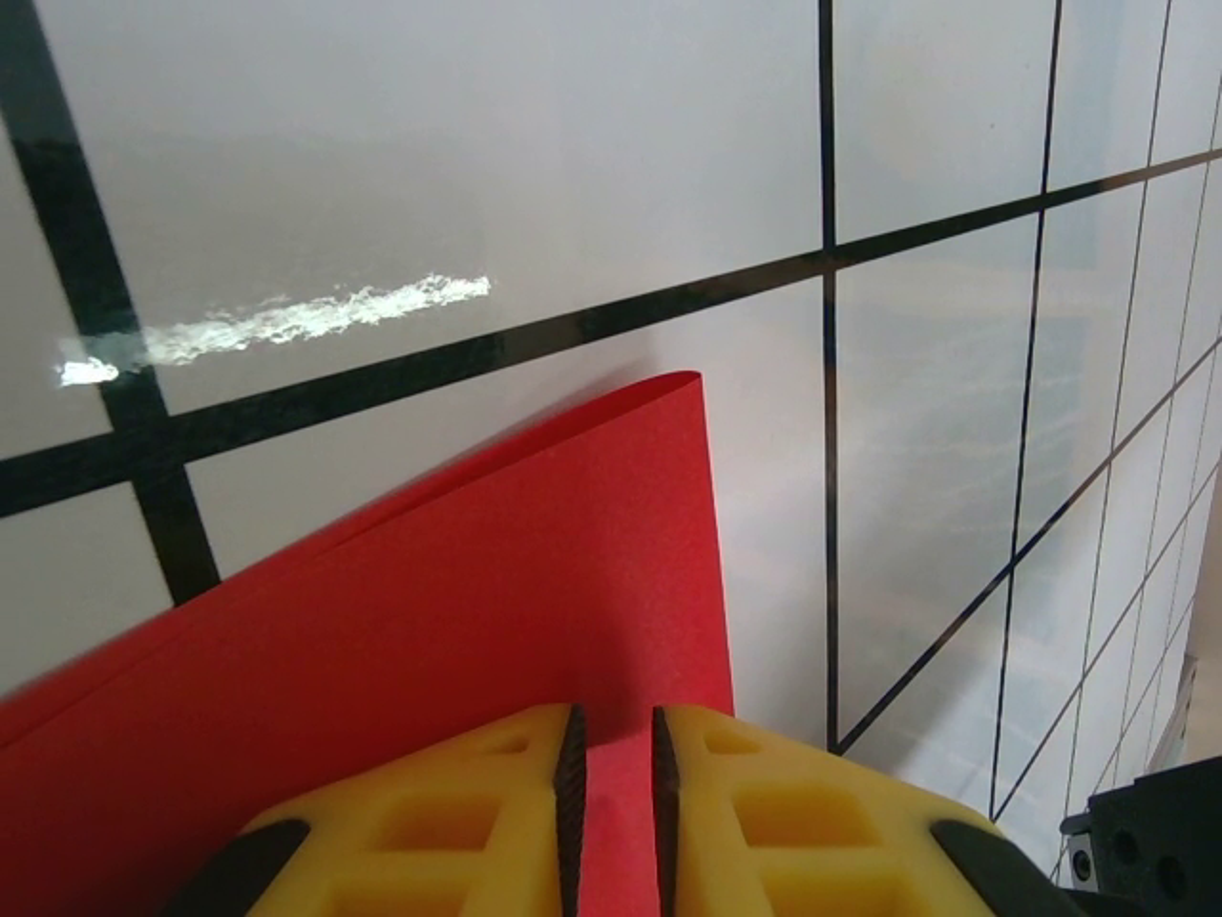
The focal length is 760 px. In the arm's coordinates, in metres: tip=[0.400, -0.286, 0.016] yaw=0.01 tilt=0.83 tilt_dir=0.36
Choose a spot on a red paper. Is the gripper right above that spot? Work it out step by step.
Red paper: at (478, 593)
Where the gripper would land: (599, 727)
Offset right in the picture: about -0.018 m
Offset up in the picture: about 0.023 m
Picture right, in the arm's axes = (cos(yaw), sin(yaw)) = (cos(0.01), sin(0.01)) = (1.000, 0.010)
Picture up, in the arm's axes = (-sin(yaw), cos(yaw)) = (-0.010, 1.000)
Move = offset right * picture right + offset up * picture up = -0.018 * (1.000, 0.010) + 0.023 * (-0.010, 1.000) = (-0.018, 0.023) m
Goal = tip + move = (0.400, -0.286) + (-0.018, 0.023) = (0.382, -0.263) m
Distance to move = sqrt((-0.018)^2 + 0.023^2) = 0.029 m
Lined up (within 0.02 m)? 0.029 >= 0.02, so no
